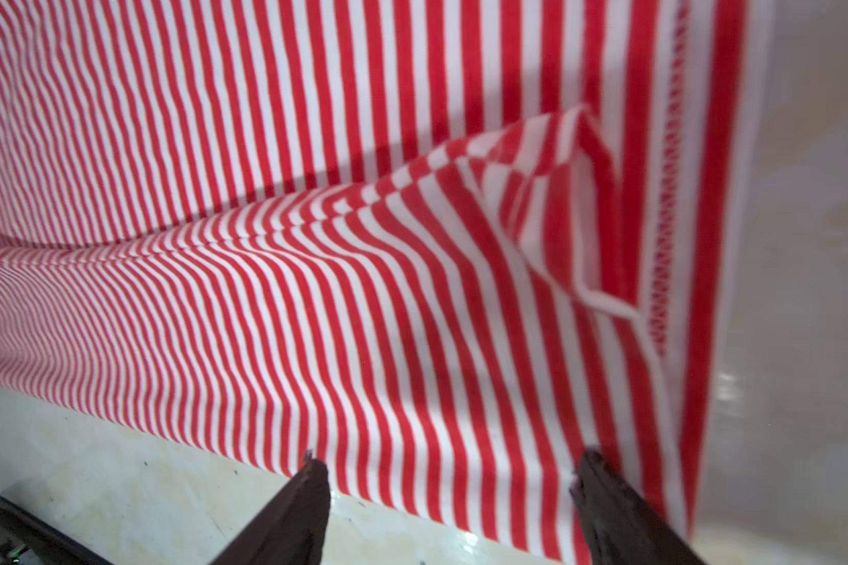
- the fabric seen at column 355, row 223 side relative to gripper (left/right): left
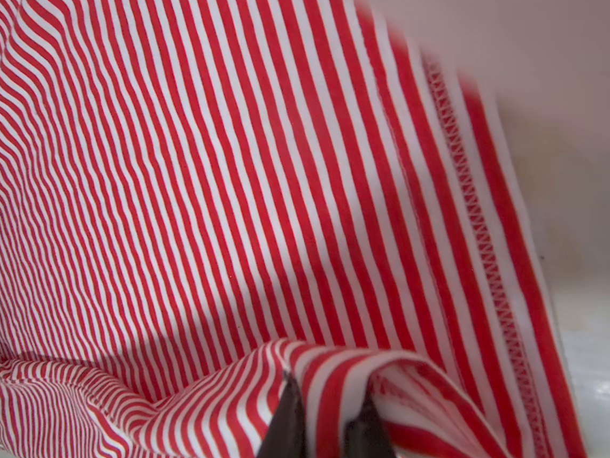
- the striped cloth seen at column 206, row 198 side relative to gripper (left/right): left
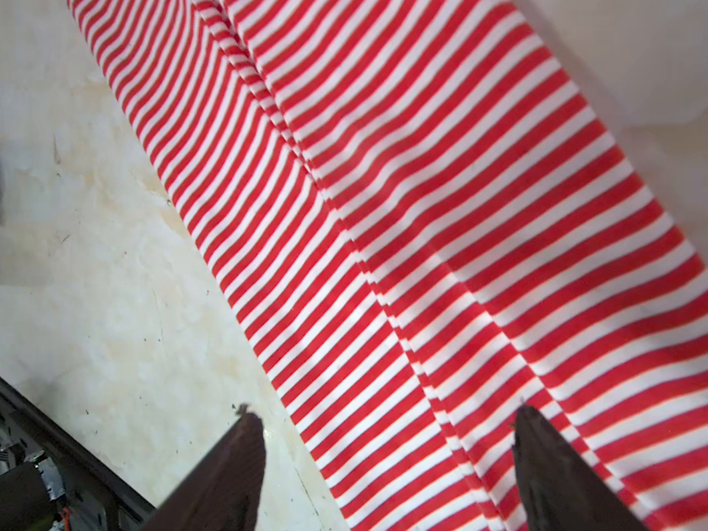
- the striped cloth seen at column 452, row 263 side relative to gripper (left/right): right
